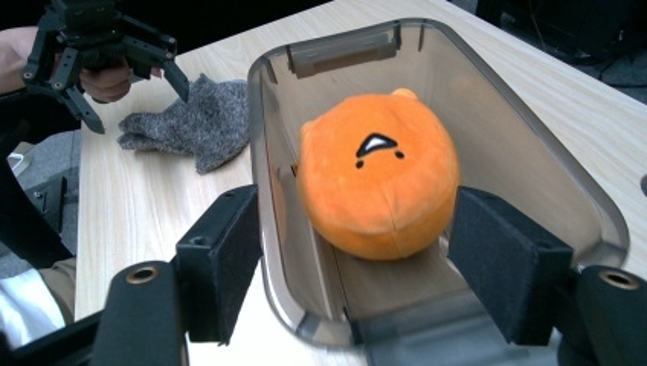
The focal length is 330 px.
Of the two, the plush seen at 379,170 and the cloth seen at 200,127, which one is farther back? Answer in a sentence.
Of the two, the plush seen at 379,170 and the cloth seen at 200,127, the farther is the cloth.
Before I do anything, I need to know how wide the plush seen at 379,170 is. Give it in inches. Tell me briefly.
Measured across, the plush seen at 379,170 comes to 4.5 inches.
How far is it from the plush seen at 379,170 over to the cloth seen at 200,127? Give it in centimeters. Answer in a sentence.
Measured in 3D, the distance from the plush seen at 379,170 to the cloth seen at 200,127 is 25.0 centimeters.
